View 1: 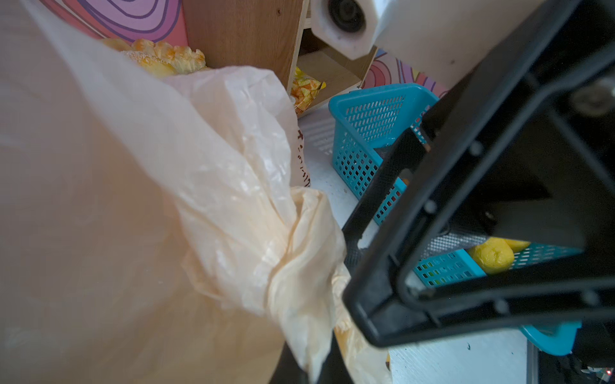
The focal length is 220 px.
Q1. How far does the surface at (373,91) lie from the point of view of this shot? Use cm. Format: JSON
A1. {"result_cm": 36.1}

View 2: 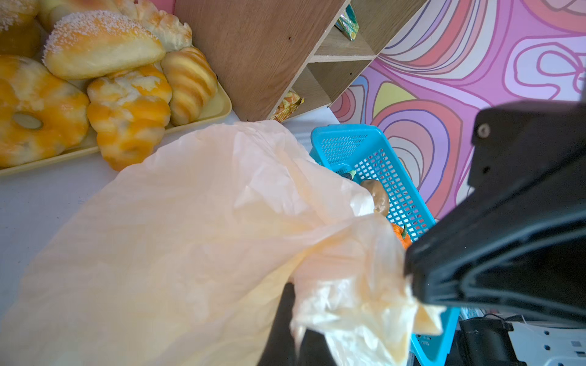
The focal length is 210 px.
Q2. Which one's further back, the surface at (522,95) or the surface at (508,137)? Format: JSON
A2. {"result": "surface at (522,95)"}

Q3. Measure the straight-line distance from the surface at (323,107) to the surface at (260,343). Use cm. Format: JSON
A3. {"result_cm": 55.5}

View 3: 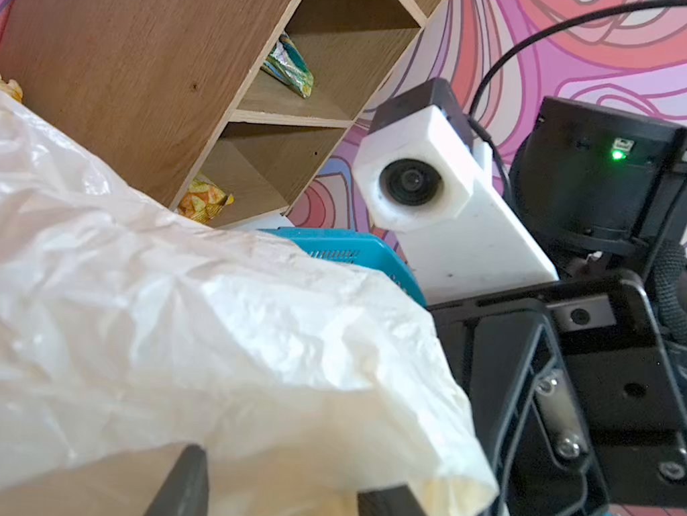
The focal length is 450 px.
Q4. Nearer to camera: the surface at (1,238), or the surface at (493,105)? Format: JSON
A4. {"result": "surface at (1,238)"}

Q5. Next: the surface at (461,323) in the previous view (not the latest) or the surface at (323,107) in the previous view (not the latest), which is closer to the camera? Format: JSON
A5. {"result": "surface at (461,323) in the previous view (not the latest)"}

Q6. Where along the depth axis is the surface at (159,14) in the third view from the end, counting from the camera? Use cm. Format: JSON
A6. {"result_cm": 37.9}

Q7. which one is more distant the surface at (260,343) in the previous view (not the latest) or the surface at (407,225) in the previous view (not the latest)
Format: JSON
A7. {"result": "surface at (407,225) in the previous view (not the latest)"}

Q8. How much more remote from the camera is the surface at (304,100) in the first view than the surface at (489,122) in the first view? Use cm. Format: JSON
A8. {"result_cm": 36.9}

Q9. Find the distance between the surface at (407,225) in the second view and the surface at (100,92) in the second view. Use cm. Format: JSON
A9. {"result_cm": 56.4}

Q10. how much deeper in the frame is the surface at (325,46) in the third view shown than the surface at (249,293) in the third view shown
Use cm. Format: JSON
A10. {"result_cm": 51.4}

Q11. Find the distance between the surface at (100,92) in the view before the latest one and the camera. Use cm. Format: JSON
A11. {"result_cm": 23.0}

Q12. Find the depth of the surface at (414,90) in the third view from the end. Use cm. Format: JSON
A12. {"result_cm": 42.2}

